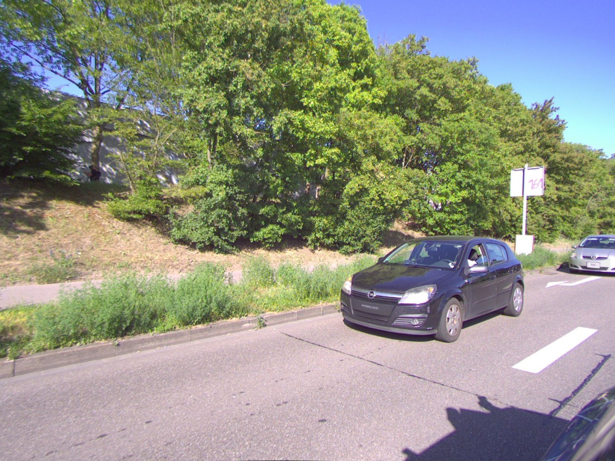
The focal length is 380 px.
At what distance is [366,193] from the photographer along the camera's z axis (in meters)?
14.6

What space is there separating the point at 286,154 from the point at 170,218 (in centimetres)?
409

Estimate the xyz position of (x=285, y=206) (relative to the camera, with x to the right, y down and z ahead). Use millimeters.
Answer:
(-713, -738, 12207)

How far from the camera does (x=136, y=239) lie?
1049cm

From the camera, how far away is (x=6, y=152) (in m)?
9.60

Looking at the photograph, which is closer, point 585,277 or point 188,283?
point 188,283

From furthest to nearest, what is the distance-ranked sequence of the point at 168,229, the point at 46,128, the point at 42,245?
the point at 168,229
the point at 46,128
the point at 42,245

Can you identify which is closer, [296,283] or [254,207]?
[296,283]

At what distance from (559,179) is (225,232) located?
30.8m

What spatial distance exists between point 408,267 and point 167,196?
29.1 ft

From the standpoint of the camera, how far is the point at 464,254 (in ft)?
20.6

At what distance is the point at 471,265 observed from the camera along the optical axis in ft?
22.2

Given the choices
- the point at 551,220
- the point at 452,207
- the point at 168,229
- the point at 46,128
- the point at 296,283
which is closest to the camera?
the point at 296,283

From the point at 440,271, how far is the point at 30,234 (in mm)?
9371

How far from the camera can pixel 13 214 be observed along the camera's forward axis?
9.47m

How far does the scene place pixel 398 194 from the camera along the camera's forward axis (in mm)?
15282

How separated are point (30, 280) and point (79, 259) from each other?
1393mm

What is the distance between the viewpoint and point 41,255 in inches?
330

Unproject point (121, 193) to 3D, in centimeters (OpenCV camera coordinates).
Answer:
(-657, -126, 1304)

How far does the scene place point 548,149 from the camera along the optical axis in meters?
32.3

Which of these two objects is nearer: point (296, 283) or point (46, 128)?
point (296, 283)

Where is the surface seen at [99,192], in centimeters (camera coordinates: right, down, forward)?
(-707, -125, 1251)

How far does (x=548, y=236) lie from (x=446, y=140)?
18.5 metres
